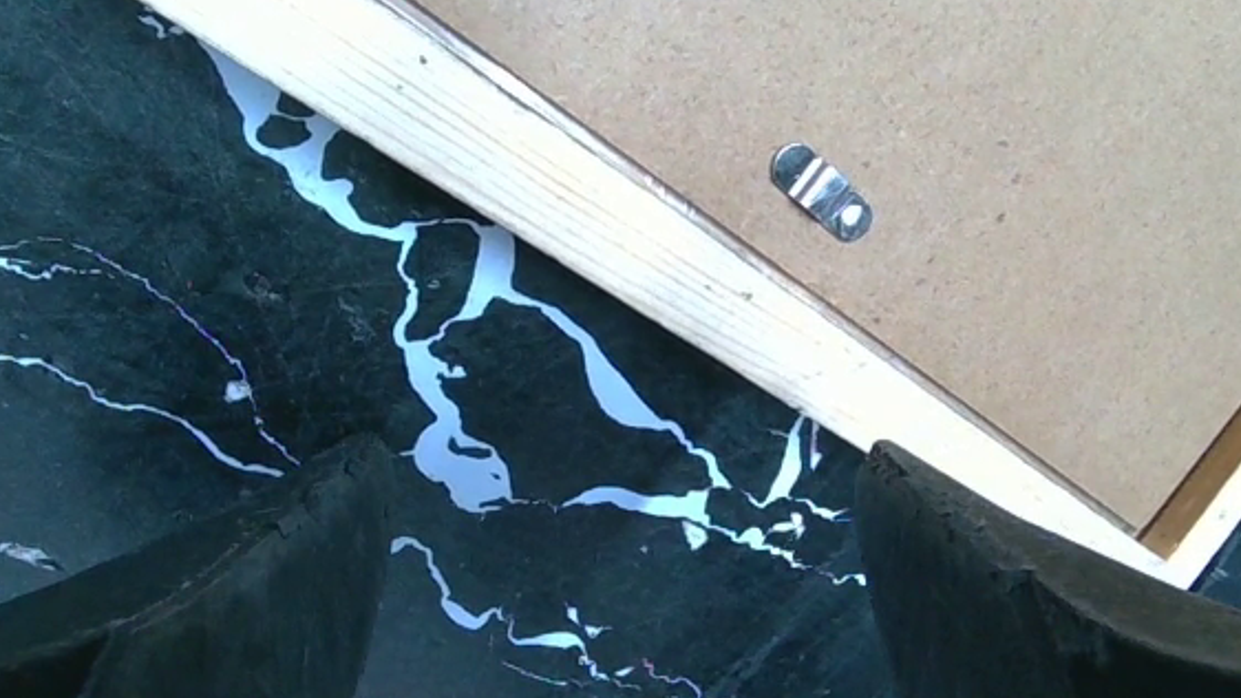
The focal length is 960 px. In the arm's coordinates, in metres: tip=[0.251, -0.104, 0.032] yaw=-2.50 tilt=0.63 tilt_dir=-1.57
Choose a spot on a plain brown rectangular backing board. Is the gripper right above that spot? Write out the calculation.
Plain brown rectangular backing board: pixel (1131, 29)
Where the gripper would land: (584, 413)
Error right in the image ≈ 0.097 m
Error up in the image ≈ 0.062 m
Image right, in the arm's axes = (cos(yaw), sin(yaw)) = (cos(-2.50), sin(-2.50)) = (-0.801, -0.598)
Image up, in the arm's axes = (-sin(yaw), cos(yaw)) = (0.598, -0.801)
Move = error right × image right + error up × image up = 0.097 × (-0.801, -0.598) + 0.062 × (0.598, -0.801) = (-0.041, -0.108) m
Target = tip + move = (0.251, -0.104) + (-0.041, -0.108) = (0.210, -0.212) m
Length of the move = √((-0.041)² + (-0.108)²) = 0.116 m
Lined up (within 0.02 m)? 0.116 ≥ 0.02, so no
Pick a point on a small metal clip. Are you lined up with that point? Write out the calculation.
Small metal clip: pixel (807, 177)
Where the gripper would land: (584, 413)
Error right in the image ≈ 0.033 m
Error up in the image ≈ 0.041 m
Image right, in the arm's axes = (cos(yaw), sin(yaw)) = (cos(-2.50), sin(-2.50)) = (-0.801, -0.598)
Image up, in the arm's axes = (-sin(yaw), cos(yaw)) = (0.598, -0.801)
Move = error right × image right + error up × image up = 0.033 × (-0.801, -0.598) + 0.041 × (0.598, -0.801) = (-0.002, -0.053) m
Target = tip + move = (0.251, -0.104) + (-0.002, -0.053) = (0.249, -0.157) m
Length of the move = √((-0.002)² + (-0.053)²) = 0.053 m
Lined up (within 0.02 m)? 0.053 ≥ 0.02, so no
